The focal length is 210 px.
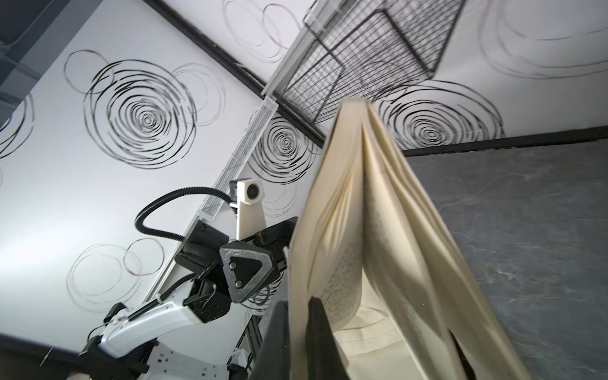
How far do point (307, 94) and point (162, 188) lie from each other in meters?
0.588

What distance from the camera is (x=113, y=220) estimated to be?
68.2 centimetres

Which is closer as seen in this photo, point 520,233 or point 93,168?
point 520,233

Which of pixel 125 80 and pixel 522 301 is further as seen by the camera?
pixel 125 80

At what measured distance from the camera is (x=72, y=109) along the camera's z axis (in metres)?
0.629

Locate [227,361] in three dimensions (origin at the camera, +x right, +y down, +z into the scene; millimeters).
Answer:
(-285, 648, 857)

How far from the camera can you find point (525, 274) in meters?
0.310

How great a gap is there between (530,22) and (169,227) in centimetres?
95.2

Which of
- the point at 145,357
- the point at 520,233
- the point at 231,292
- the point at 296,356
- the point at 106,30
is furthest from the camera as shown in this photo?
the point at 106,30

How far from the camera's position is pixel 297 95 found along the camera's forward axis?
786 millimetres

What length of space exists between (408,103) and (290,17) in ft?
1.122

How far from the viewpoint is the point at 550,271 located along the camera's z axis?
0.957 ft

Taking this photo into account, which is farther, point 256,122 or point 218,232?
point 256,122

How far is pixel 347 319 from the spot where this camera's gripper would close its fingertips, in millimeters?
47

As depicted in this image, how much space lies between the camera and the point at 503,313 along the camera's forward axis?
0.308 meters

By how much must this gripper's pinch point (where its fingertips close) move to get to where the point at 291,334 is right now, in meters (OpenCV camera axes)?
(-0.003, -0.003, -0.020)

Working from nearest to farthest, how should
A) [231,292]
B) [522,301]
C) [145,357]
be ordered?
[231,292] → [522,301] → [145,357]

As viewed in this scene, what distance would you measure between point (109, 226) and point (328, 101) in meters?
0.804

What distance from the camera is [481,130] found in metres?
0.472

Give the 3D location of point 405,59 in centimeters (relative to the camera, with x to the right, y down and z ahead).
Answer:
(22.3, -25.1, 43.9)

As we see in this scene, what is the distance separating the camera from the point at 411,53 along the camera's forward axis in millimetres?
423

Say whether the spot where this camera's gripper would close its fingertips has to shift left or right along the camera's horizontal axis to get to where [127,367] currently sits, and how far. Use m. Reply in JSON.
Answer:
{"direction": "left", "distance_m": 0.320}

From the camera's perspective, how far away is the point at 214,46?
0.746 m

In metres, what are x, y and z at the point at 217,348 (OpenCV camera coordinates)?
(-0.319, 0.585, 0.839)

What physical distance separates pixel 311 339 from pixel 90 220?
0.878 metres

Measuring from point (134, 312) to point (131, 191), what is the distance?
17.68 inches

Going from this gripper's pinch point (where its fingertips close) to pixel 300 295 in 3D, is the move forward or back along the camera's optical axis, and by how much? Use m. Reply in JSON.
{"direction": "back", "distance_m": 0.017}
